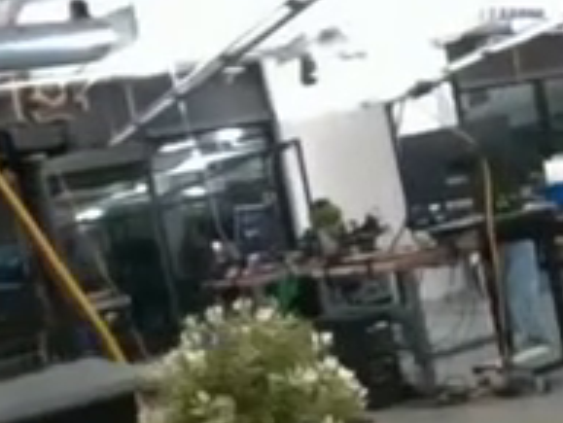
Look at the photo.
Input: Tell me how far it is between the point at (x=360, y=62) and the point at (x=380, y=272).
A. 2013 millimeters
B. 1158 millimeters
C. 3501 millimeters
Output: B
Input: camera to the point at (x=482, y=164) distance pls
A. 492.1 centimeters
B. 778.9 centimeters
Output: A
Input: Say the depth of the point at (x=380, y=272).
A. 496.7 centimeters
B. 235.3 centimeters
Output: A
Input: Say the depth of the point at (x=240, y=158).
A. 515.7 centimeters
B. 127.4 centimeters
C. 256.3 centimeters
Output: A
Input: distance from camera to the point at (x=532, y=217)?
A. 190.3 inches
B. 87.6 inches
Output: A
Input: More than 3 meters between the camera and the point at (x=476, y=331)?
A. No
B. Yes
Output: B
